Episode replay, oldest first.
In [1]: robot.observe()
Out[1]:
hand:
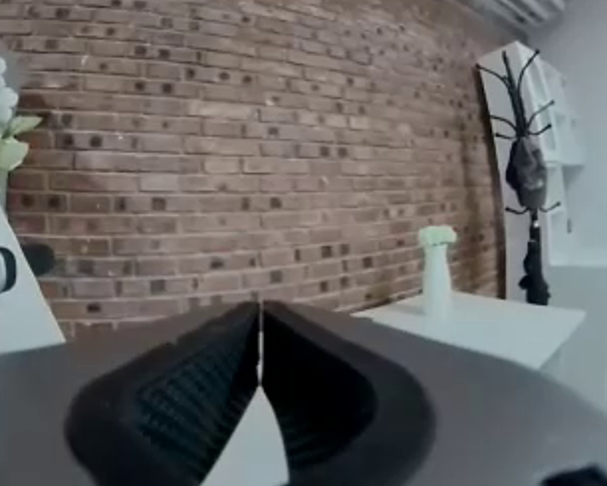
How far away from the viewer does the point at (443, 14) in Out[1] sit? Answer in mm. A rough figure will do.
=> Roughly 1374 millimeters.
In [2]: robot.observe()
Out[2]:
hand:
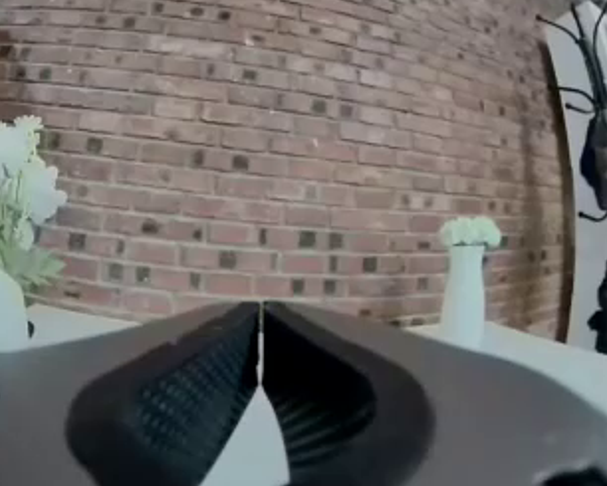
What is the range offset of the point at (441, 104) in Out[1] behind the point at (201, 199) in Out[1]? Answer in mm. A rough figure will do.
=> by 503 millimeters
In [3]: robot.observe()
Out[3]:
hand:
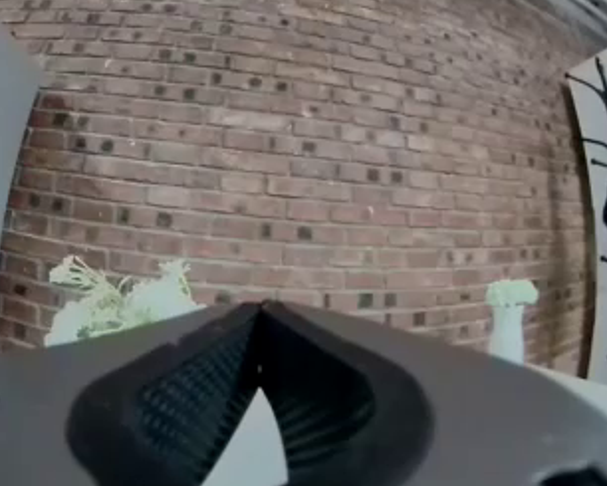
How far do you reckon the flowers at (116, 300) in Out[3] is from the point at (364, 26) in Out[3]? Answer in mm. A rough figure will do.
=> 1054 millimeters
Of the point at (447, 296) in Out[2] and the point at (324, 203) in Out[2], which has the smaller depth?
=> Should be the point at (447, 296) in Out[2].
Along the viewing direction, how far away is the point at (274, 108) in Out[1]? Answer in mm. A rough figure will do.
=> Roughly 916 millimeters from the viewpoint.
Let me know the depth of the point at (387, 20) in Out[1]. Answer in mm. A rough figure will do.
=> Roughly 1150 millimeters.
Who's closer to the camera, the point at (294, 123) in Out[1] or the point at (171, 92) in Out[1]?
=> The point at (171, 92) in Out[1] sits closer.
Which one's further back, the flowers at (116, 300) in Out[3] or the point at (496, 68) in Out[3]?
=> The point at (496, 68) in Out[3] is more distant.
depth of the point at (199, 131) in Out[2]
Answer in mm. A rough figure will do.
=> 654 millimeters from the camera.
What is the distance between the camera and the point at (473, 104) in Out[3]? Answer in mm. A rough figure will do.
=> 961 millimeters from the camera.
